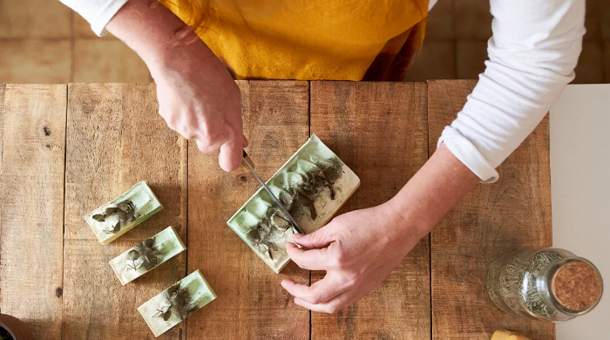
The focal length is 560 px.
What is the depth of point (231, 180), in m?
0.687
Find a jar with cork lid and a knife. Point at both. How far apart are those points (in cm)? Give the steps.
Jar with cork lid: pixel (545, 284), depth ≈ 59.2 cm
Knife: pixel (274, 199), depth ≈ 66.3 cm
Gap across the image ≈ 30.5 cm
Depth gap = 66.3 − 59.2 = 7.1 cm
Distance = √(gap across the image² + depth gap²) = √(30.5² + 7.1²) = 31.3 cm
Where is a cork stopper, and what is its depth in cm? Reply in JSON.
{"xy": [577, 286], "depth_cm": 57.7}
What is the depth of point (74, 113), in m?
0.686
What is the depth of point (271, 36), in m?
0.640
